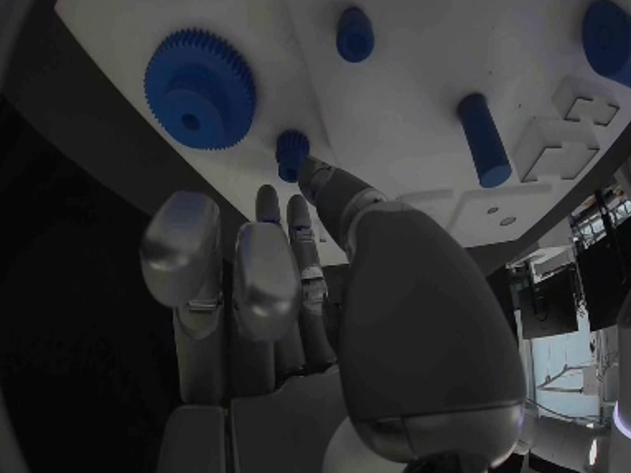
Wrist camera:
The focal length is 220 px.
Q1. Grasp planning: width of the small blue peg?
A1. About 20 millimetres, judging by the image.

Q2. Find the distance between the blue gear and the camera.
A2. It's 78 millimetres away.

